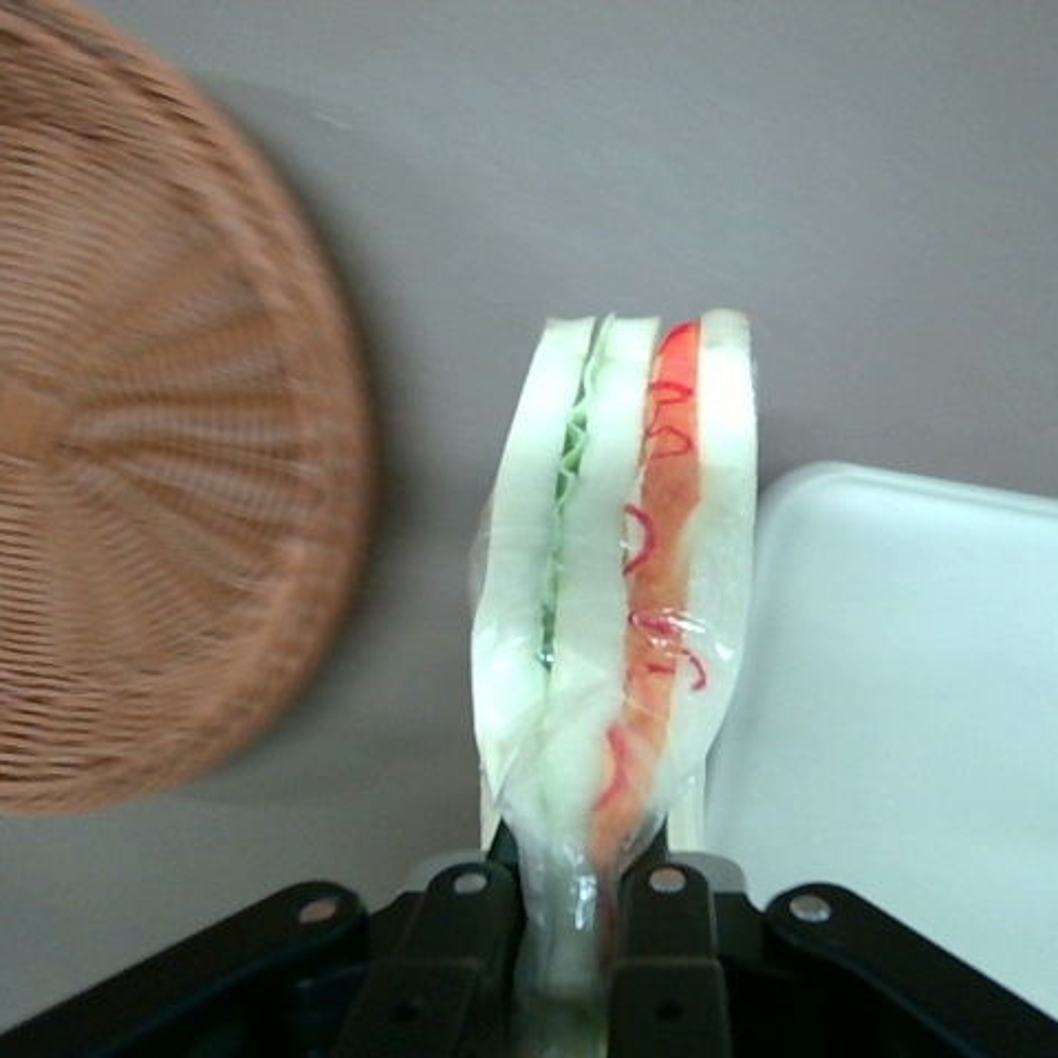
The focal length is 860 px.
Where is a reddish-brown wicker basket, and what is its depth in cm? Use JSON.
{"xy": [159, 457], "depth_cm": 33.1}
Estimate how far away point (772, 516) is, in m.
0.34
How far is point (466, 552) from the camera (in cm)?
35.1
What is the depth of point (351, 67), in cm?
31.3
